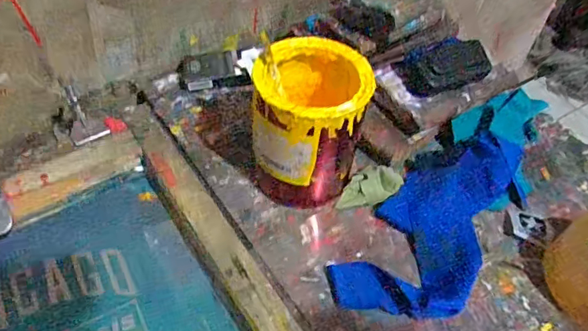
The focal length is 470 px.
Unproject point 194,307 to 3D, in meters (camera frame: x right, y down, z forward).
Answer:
(-0.087, 0.124, 0.414)

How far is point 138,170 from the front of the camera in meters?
0.495

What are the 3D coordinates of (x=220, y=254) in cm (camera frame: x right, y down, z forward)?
(-6.3, 7.6, 40.7)

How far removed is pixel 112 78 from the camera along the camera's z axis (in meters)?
0.570

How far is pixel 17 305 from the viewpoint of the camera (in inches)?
15.91

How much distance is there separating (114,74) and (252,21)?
18.8 centimetres

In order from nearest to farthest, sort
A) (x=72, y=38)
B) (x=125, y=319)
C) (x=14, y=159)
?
(x=125, y=319) < (x=14, y=159) < (x=72, y=38)

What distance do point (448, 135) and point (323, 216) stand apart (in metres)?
0.176

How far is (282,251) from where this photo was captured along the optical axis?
1.503ft

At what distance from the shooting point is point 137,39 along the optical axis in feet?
1.843

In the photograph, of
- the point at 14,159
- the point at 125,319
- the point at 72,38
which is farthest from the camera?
the point at 72,38

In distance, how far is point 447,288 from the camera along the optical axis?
0.440 meters

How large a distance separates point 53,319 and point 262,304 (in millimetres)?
180

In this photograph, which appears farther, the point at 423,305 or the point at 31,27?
the point at 31,27

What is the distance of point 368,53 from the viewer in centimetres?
56.7

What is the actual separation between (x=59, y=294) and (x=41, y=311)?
0.061 feet

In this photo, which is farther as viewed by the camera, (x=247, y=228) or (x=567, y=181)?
(x=567, y=181)

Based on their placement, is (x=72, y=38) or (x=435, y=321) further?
(x=72, y=38)

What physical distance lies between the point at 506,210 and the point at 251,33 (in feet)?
1.245

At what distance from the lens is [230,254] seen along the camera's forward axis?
1.341 feet

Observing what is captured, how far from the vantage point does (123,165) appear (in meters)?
0.484

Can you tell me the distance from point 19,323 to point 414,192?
38.6 centimetres

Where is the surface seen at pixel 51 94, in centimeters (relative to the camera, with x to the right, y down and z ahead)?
(-27.5, -8.0, 53.7)
